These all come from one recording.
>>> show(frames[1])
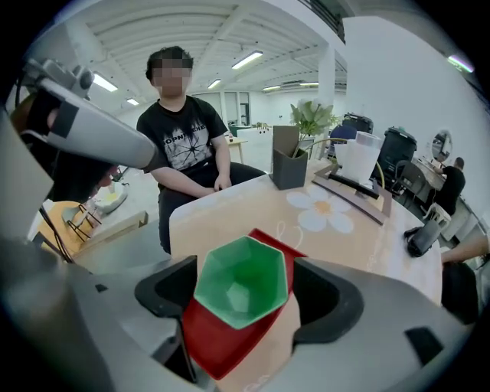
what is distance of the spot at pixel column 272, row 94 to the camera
Around 4015 mm.
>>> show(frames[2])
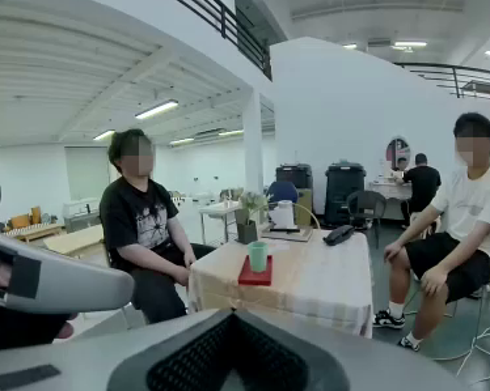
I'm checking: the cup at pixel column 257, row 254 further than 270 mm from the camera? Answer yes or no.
yes
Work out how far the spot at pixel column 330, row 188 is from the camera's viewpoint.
I'd estimate 2900 mm.
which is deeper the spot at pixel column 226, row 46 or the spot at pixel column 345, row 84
It's the spot at pixel column 345, row 84.
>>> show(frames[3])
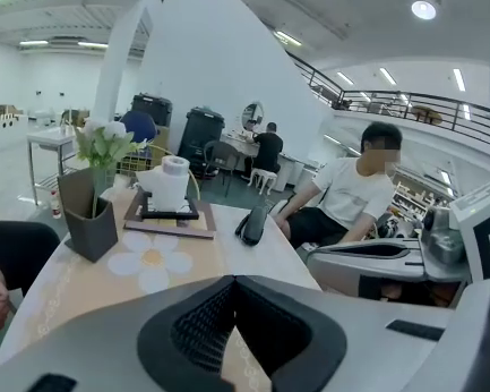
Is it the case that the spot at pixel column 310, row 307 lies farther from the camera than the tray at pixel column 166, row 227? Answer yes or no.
no
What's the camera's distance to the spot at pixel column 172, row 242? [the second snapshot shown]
1063 mm.
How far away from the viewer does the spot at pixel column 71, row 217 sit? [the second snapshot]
Close to 3555 mm.
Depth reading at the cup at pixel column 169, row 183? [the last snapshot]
Its depth is about 389 mm.
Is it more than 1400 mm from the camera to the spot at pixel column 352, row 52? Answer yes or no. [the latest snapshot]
yes
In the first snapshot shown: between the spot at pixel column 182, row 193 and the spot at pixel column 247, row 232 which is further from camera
The spot at pixel column 182, row 193, by depth.
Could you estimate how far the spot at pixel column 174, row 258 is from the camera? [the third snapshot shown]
344 mm from the camera.
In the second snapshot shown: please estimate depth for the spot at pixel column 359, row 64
About 2987 mm.
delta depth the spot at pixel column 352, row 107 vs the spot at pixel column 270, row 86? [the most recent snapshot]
That's about 1470 mm.
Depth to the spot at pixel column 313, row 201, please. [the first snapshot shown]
Looks like 265 mm.
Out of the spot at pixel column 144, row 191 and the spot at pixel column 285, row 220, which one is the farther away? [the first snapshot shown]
The spot at pixel column 144, row 191 is further.
